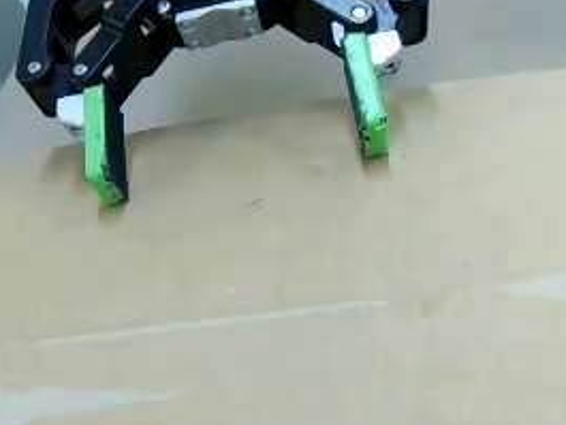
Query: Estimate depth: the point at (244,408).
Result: 18.5 cm from the camera.
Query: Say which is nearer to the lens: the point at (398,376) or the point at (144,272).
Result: The point at (398,376) is in front.
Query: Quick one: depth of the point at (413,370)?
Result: 18.7 cm from the camera.
